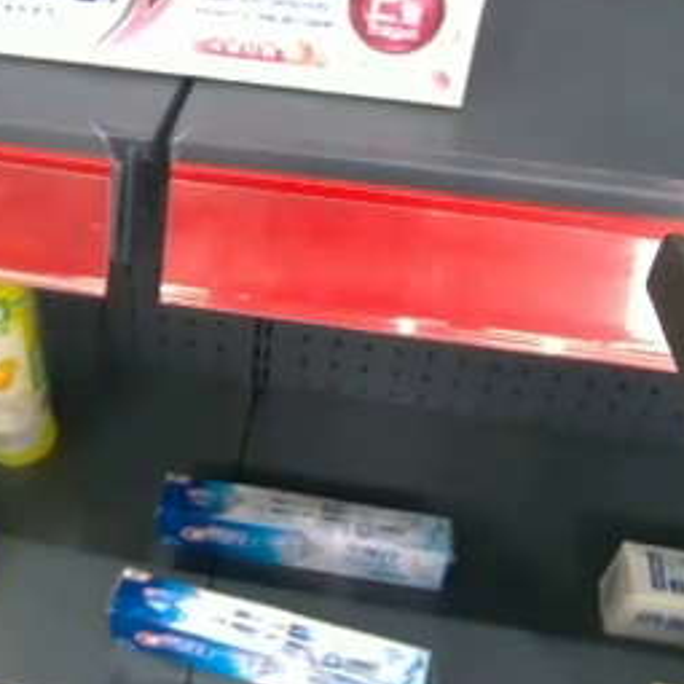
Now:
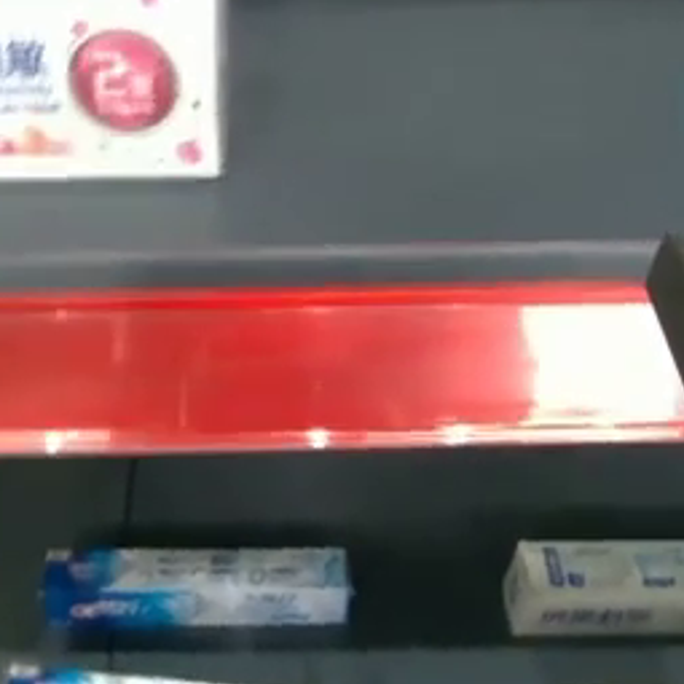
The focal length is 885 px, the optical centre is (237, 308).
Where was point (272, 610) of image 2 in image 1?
[373, 565]
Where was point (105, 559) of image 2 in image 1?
[221, 490]
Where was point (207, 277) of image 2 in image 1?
[449, 186]
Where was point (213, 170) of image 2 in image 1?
[456, 100]
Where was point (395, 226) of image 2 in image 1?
[623, 166]
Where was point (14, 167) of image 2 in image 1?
[280, 74]
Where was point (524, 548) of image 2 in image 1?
[628, 548]
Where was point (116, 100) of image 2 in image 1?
[385, 24]
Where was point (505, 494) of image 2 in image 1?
[612, 499]
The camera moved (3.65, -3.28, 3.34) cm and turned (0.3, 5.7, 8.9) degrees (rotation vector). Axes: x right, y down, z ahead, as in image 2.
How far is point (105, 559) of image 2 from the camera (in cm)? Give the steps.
Match in image 1: (221, 490)
Lens distortion: small
With the camera's turn undone = (221, 490) rotated by (-0.3, -5.7, -8.9) degrees = (162, 503)
Shift in x = 162 − 105 = 57 px
Pixels from centre = 162 − 237 = -75 px
Depth = (focal length × move right − pixels from centre × move ahead) / shift = (885 × 3.65 − (-75) × 3.34) / 57 = (3230.25 − (-250.5)) / 57 = 3480.75 / 57 = 61.1 cm
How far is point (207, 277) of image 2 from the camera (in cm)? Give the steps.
Match in image 1: (449, 186)
Lens distortion: small
With the camera's turn undone = (449, 186) rotated by (-0.3, -5.7, -8.9) degrees = (337, 169)
Shift in x = 337 − 207 = 130 px
Pixels from centre = 337 − 237 = 100 px
Depth = (focal length × move right − pixels from centre × move ahead) / shift = (885 × 3.65 − 100 × 3.34) / 130 = (3230.25 − 334) / 130 = 2896.25 / 130 = 22.3 cm
